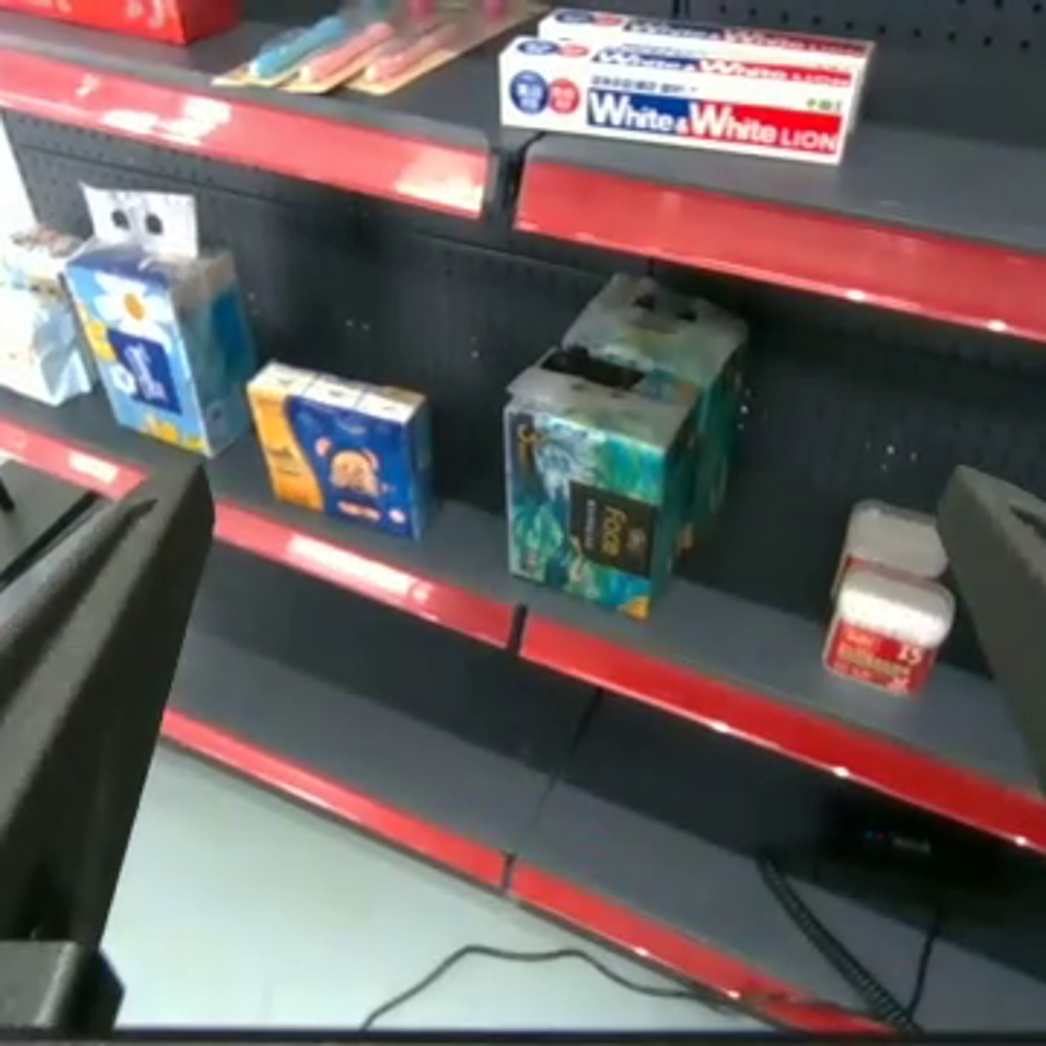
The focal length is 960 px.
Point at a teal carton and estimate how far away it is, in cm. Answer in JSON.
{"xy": [599, 416], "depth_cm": 69.7}
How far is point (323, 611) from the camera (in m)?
1.254
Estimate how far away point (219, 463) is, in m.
0.927
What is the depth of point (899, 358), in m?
0.799
